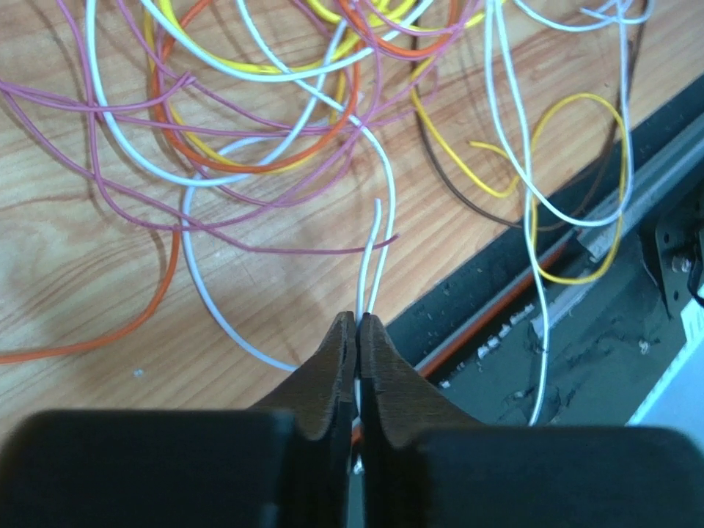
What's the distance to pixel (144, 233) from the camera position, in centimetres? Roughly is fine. 13 centimetres
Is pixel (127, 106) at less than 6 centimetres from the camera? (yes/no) no
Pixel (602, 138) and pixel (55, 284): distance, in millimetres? 248 millimetres
